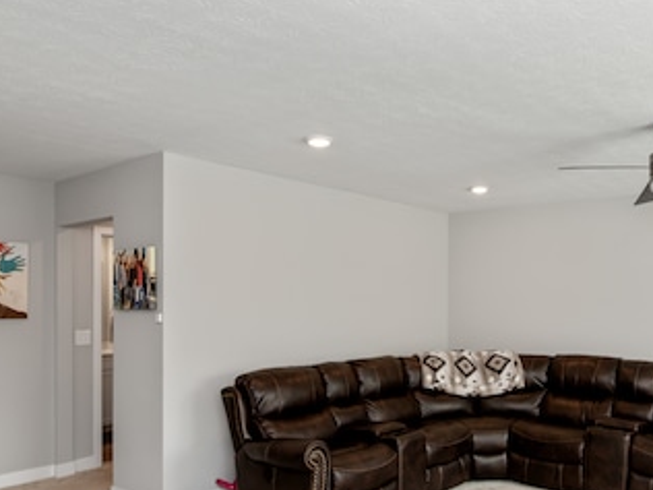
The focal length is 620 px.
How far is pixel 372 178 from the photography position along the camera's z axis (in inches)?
199

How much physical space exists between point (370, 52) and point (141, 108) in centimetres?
143

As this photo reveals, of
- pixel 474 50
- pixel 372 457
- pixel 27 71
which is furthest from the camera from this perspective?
pixel 372 457

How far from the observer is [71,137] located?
4059 mm

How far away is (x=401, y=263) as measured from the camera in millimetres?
6225

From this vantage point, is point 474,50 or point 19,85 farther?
point 19,85

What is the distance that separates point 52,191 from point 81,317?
108 cm

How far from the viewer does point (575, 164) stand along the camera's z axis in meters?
4.28

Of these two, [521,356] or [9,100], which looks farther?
[521,356]

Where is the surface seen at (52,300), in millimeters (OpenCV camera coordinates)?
(-2226, 480, 5541)

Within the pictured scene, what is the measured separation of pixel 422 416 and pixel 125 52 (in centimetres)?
373

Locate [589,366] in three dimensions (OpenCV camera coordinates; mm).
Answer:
(2278, 1052, 5065)

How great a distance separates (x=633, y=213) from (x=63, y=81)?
453 cm

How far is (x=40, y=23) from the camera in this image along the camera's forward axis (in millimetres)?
2445

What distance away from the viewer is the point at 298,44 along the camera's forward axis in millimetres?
2484

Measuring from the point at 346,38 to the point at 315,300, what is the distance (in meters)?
3.17

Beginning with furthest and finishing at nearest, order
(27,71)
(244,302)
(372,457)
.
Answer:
(244,302)
(372,457)
(27,71)

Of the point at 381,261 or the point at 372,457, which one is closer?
the point at 372,457

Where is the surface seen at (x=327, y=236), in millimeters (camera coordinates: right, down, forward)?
(35, -63, 5468)

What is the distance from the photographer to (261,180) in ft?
16.3

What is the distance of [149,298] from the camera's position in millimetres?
4409

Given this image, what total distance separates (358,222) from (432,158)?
1588mm

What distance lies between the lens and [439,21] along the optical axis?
2210 millimetres
